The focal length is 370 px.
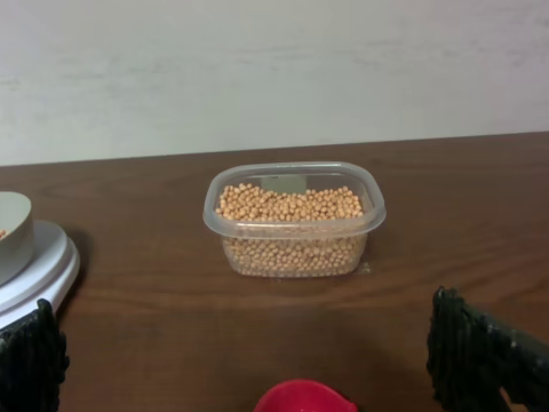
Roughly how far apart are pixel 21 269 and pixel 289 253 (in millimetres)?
237

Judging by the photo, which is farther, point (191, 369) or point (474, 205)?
point (474, 205)

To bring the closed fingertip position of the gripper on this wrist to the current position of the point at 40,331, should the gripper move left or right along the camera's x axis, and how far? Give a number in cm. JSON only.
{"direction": "left", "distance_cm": 4.6}

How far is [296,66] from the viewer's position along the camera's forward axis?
0.557m

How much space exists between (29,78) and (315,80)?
44.4 cm

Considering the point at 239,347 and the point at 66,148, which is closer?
the point at 239,347

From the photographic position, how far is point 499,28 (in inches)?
21.62

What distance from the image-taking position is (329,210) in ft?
1.202

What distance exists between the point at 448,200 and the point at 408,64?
226mm

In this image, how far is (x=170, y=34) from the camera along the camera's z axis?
52.2cm

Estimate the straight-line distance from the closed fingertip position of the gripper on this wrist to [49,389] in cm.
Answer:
4.8

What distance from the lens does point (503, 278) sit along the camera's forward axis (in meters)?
0.350

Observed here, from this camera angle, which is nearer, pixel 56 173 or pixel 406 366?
pixel 406 366

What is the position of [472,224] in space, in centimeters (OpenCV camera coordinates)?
(21.2, 2.0, 42.2)

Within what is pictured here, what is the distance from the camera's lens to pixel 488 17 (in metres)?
0.541

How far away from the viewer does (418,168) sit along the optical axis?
53.8 centimetres

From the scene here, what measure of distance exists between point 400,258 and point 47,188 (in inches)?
19.81

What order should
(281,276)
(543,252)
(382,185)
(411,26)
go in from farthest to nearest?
(411,26) > (382,185) > (543,252) > (281,276)

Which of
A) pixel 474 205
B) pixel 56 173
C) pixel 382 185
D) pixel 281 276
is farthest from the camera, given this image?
pixel 56 173

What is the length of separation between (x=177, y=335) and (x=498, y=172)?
46.1 centimetres

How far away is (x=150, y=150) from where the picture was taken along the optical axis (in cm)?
61.0

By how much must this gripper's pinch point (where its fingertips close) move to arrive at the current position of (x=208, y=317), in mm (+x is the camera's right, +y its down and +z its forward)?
(-47, 62, 222)

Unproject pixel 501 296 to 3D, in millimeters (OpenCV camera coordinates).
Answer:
(189, 76, 331)

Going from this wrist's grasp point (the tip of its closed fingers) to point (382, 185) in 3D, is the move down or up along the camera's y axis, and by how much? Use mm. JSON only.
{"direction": "up", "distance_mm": 61}

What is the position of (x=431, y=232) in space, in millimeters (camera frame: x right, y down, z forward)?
(165, 28, 412)

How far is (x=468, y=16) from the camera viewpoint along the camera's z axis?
0.538 m

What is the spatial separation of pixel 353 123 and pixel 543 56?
0.277m
